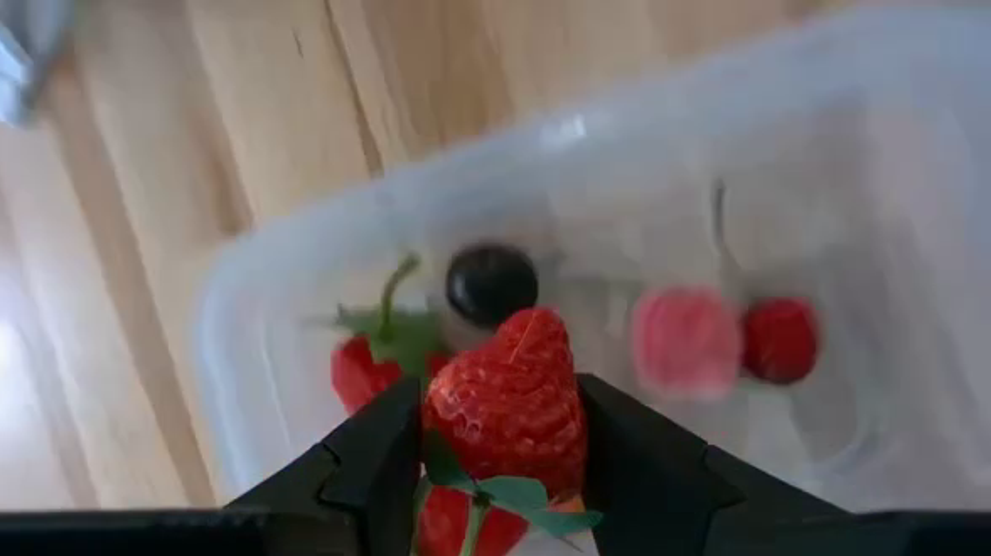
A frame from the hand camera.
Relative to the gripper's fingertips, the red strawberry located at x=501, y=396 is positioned 3 millimeters left, 11 millimeters up and 17 millimeters back.
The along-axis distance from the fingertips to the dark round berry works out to 54 millimeters.
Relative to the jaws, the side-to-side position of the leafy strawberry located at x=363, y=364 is 37 millimeters left.
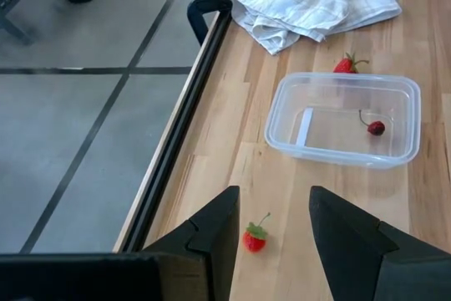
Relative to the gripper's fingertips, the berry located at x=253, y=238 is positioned 13 millimeters left, 146 millimeters down and 166 millimeters forward.
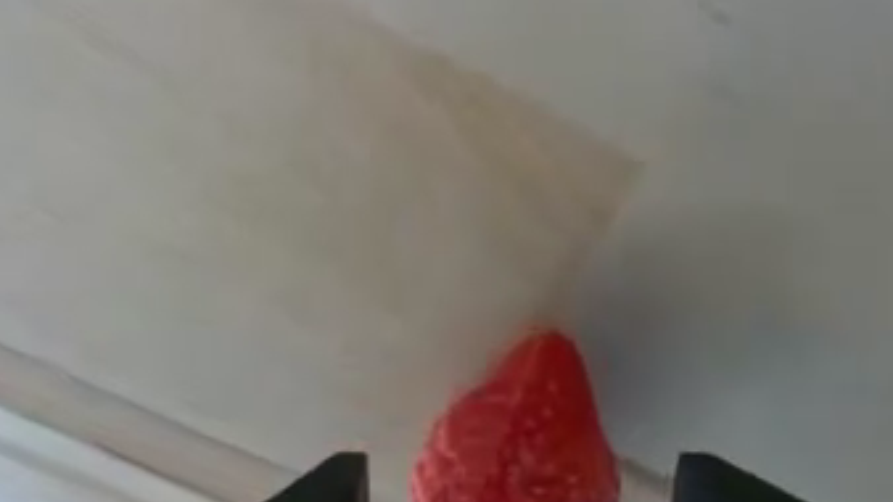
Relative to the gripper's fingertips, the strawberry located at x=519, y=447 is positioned 2 millimeters left, 1 millimeter up and 13 millimeters forward.
